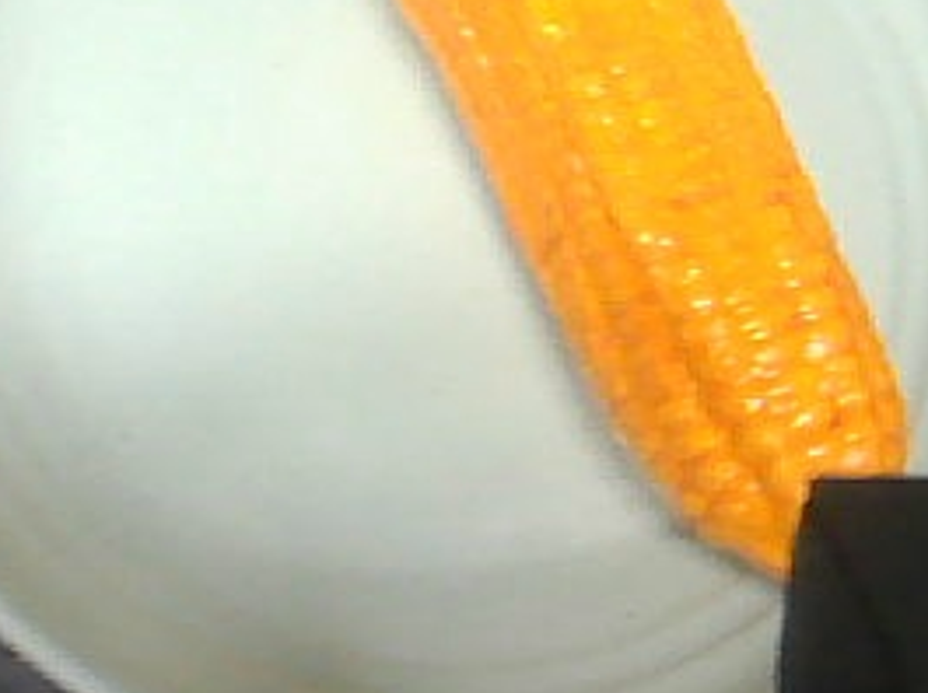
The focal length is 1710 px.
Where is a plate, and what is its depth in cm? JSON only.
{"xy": [99, 295], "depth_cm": 26.4}
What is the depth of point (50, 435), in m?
0.251
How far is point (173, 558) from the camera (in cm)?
24.4
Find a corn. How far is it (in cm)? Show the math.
Location: (635, 159)
Edges: (514, 233), (777, 102)
Size in the image = sqrt((777 - 514)^2 + (233 - 102)^2) = 294 px
Physical size ≈ 4.4 cm
Depth = focal length * physical size / size in the image = 1710 * 4.4 / 294 = 25.6 cm
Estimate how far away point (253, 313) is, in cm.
26.7
